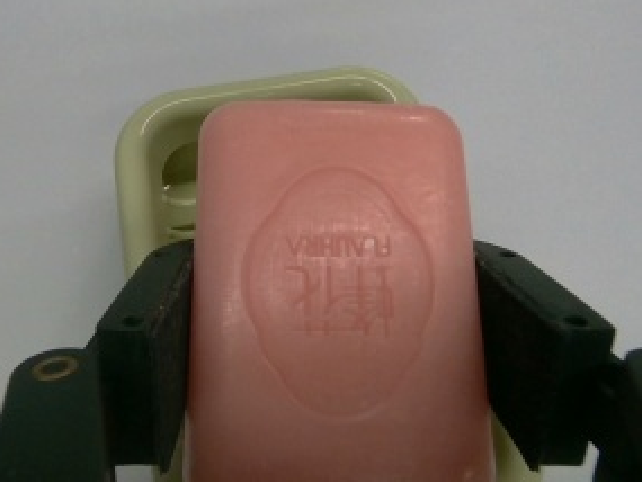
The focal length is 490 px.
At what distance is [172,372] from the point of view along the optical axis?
6.8 cm

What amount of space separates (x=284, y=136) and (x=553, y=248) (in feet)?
0.39

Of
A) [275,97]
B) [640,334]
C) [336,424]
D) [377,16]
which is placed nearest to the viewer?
[336,424]

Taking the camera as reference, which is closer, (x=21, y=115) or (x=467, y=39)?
(x=21, y=115)

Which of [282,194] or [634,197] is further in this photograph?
[634,197]

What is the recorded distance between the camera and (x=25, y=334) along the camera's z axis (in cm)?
13.3

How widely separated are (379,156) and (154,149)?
0.07m

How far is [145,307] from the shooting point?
2.59 inches

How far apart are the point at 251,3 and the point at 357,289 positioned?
0.15 m

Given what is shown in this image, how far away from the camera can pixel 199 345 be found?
0.239 ft

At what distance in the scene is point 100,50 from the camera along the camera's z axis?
0.556ft

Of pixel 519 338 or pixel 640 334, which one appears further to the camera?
pixel 640 334

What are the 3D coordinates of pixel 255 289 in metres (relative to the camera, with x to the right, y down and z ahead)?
(-0.010, 0.007, 0.073)

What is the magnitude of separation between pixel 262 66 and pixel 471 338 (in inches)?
5.22

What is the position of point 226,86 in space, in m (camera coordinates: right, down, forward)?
(-0.026, -0.043, 0.134)

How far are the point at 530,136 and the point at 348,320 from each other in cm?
13.7

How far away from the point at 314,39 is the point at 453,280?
0.13 metres

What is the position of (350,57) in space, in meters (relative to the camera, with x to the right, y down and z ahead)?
(0.010, -0.067, 0.182)

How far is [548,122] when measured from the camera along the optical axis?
18.3 cm

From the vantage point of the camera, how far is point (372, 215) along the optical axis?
0.08 meters

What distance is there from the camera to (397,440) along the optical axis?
0.233ft

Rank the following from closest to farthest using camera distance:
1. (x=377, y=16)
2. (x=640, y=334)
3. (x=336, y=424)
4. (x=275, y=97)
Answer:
(x=336, y=424) < (x=275, y=97) < (x=640, y=334) < (x=377, y=16)

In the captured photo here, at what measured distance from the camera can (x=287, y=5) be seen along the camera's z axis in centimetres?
18.7
